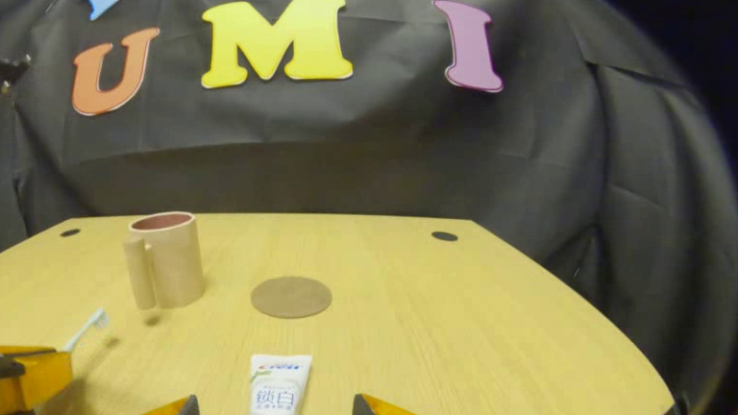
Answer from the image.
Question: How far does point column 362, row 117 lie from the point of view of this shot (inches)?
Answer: about 26.0 inches

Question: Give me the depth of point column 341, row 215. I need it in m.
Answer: about 0.702 meters

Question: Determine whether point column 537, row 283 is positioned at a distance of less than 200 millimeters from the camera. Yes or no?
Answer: no

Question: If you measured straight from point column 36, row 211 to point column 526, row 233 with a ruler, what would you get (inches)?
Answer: about 60.0 inches

